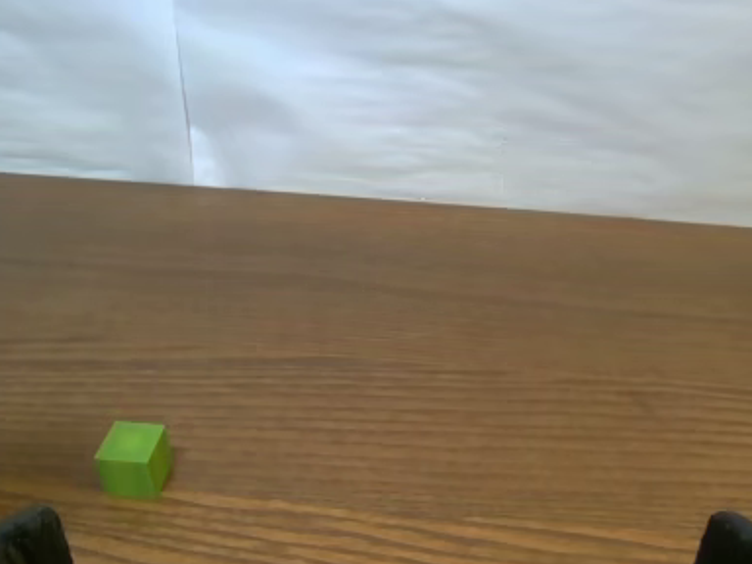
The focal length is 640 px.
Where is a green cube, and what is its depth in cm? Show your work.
Pixel: (134, 461)
Edge pixels: (96, 460), (173, 460)
Span in pixels = 173 - 96 = 77 px
True span ≈ 3.7 cm
Distance from the camera = focal length × true span / span in pixels = 640 × 3.7 / 77 = 30.8 cm
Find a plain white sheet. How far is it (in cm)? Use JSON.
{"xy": [578, 89], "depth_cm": 57.1}
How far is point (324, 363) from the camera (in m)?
0.420
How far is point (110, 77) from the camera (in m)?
0.594
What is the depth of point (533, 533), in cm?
31.5
